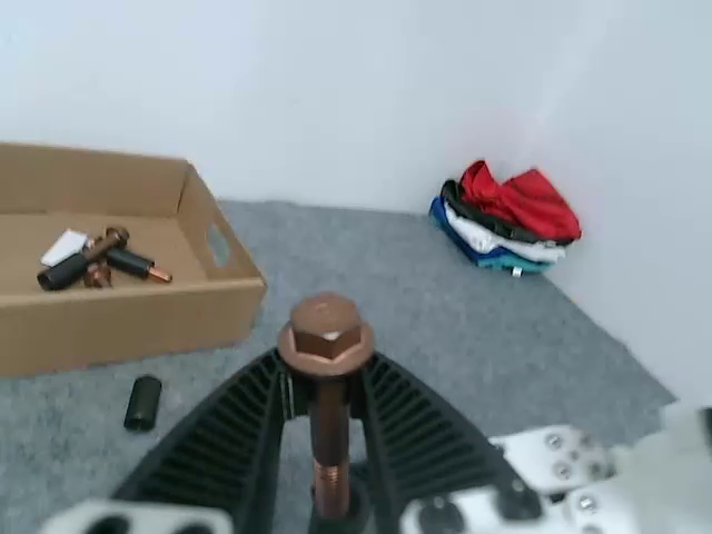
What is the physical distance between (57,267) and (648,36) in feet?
2.39

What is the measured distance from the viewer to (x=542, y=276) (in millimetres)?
780

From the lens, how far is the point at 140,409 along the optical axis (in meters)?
0.32

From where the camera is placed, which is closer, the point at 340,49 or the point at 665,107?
the point at 340,49

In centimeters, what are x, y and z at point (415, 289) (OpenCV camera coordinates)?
(7.3, 2.7, 59.8)

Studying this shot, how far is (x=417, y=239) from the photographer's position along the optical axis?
711 mm

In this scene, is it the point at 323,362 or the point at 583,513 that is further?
the point at 583,513

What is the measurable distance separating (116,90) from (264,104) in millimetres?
148

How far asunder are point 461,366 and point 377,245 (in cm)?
20.5

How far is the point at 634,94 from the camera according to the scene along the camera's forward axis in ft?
2.19

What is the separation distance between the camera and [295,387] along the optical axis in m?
0.12

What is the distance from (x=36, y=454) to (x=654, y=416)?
2.001 feet

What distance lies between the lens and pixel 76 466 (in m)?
0.29

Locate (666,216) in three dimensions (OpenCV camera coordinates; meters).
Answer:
(0.398, -0.065, 0.642)

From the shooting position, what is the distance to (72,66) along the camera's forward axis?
0.44 meters

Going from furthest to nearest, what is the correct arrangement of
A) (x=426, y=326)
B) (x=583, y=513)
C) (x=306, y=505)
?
(x=426, y=326)
(x=306, y=505)
(x=583, y=513)

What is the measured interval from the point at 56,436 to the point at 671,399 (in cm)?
66.6

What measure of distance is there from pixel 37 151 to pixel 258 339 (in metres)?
0.23

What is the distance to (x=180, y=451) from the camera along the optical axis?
3.45 inches

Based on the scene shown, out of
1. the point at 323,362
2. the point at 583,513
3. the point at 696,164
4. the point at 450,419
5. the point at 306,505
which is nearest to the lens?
the point at 450,419

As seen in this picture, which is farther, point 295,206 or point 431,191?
point 431,191

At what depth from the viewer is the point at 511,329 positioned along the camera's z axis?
61.0 centimetres

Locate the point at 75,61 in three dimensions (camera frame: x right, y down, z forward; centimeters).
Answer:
(-24.2, -17.8, 43.6)
